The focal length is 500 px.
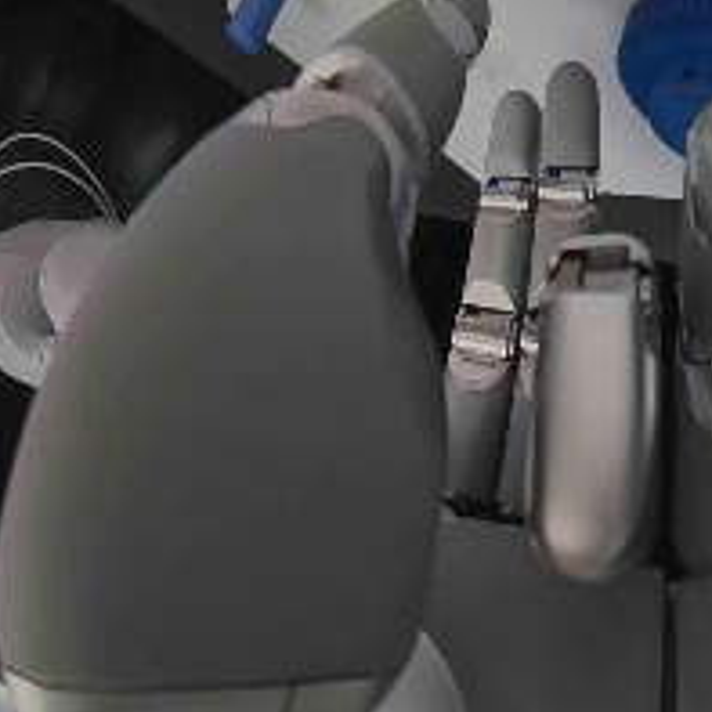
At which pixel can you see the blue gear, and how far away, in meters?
(692,52), 0.093 meters

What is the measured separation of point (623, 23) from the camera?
4.63 inches

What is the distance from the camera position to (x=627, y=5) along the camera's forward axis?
11.0 centimetres

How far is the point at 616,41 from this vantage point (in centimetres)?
12.7

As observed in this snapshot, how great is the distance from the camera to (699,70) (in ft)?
0.311

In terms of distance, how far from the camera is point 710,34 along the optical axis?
0.284 ft

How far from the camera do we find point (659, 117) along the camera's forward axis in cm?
11.6
